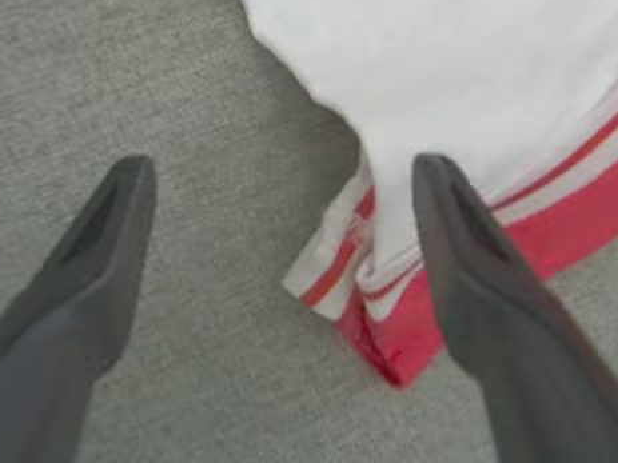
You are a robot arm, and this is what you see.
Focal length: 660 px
please estimate depth for the spot at (x=50, y=287)
A: 17.0 centimetres
B: 7.8 centimetres
=> B
At what distance from the camera does the spot at (x=222, y=356) appear?
A: 28.1 centimetres
B: 16.0 centimetres
=> B
Depth reading at the spot at (x=590, y=134)?
A: 31.3 centimetres
B: 15.5 centimetres
C: 10.9 centimetres
D: 22.0 centimetres
=> B
If you measured straight from the spot at (x=50, y=287) to the spot at (x=222, y=356) with a ruler, what would you get?
A: 4.3 centimetres
B: 17.4 centimetres
C: 35.2 centimetres
D: 8.6 centimetres
=> D
If I drew a straight line from the spot at (x=358, y=404) to the spot at (x=590, y=134), how long would it be?
A: 4.3 centimetres
B: 8.6 centimetres
=> B
In this photo, does the spot at (x=259, y=182) lie less than 7 centimetres from the point the shot was taken from?
A: Yes
B: No
=> B
